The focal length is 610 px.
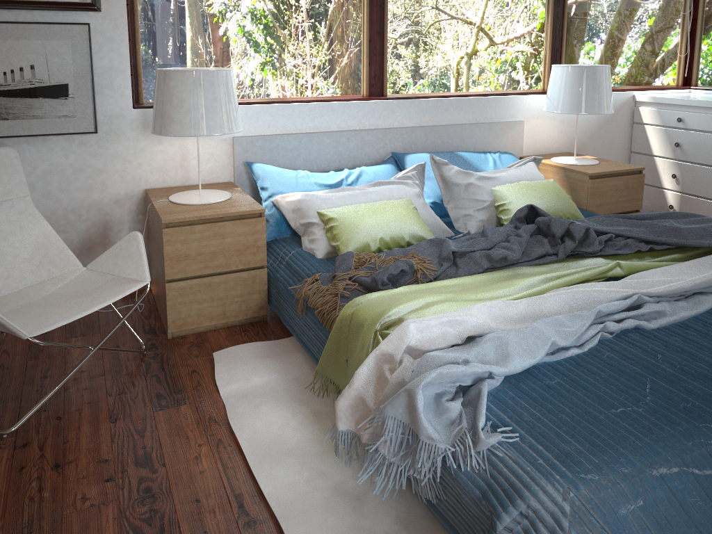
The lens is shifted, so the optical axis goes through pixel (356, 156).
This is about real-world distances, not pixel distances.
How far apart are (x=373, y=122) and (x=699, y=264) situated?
176 centimetres

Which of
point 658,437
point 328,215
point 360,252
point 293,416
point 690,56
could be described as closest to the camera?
point 658,437

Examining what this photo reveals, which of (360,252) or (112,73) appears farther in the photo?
(112,73)

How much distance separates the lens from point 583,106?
349 centimetres

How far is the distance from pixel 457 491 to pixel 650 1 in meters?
4.05

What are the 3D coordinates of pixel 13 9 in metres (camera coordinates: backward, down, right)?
(-2.61, -0.63, -1.47)

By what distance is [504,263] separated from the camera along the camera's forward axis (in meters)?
2.29

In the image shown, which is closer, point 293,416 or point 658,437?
point 658,437

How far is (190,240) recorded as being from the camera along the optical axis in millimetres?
2476

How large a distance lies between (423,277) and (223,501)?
3.26 ft

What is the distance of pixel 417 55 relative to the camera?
3671 millimetres

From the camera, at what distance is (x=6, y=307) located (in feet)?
7.15

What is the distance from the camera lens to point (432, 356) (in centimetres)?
158

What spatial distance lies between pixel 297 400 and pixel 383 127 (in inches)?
70.3

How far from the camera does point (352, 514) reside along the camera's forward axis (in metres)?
1.52

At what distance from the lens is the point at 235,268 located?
258 cm

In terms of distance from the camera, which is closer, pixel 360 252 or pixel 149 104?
pixel 360 252

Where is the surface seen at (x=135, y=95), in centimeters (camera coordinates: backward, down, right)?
(-302, -31, -110)

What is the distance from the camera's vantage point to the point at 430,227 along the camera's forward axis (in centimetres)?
287

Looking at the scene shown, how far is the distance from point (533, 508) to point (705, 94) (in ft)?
13.0

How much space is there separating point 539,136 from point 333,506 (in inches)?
115

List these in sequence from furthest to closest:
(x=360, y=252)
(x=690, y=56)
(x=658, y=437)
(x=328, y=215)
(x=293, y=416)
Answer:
(x=690, y=56)
(x=328, y=215)
(x=360, y=252)
(x=293, y=416)
(x=658, y=437)

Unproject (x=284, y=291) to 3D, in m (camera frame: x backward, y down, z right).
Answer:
(-2.51, 0.56, -0.30)
